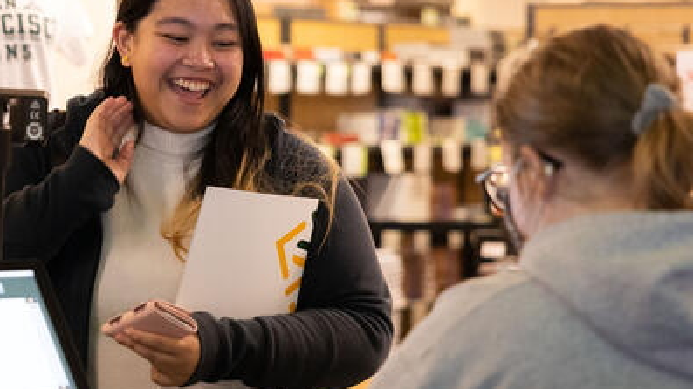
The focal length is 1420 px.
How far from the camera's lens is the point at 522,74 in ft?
5.42

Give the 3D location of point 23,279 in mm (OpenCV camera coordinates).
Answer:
(-392, 104, 1697)

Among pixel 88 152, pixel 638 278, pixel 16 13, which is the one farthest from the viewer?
pixel 16 13

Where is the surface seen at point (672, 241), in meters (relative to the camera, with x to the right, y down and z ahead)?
(0.33, 0.05, 1.49)

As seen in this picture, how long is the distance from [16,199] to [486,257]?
4758mm

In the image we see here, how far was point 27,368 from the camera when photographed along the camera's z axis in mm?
1651

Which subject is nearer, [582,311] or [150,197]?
[582,311]

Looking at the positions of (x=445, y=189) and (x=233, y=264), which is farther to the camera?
(x=445, y=189)

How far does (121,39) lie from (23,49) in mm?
1898

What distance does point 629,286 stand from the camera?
145cm

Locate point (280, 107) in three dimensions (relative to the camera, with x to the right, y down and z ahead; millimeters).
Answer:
(-353, -464, 7528)

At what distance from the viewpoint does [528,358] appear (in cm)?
146

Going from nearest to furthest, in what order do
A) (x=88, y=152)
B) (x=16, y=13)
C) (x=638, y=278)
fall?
1. (x=638, y=278)
2. (x=88, y=152)
3. (x=16, y=13)

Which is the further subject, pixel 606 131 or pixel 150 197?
pixel 150 197

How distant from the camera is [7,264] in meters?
1.70

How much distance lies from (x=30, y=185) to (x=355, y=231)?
0.54 meters

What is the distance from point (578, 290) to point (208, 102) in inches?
38.8

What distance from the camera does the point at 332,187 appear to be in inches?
90.2

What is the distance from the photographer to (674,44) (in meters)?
8.09

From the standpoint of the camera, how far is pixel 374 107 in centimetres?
810

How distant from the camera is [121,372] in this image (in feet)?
7.12

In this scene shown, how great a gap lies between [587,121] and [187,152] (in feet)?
2.99

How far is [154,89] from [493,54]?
22.8ft
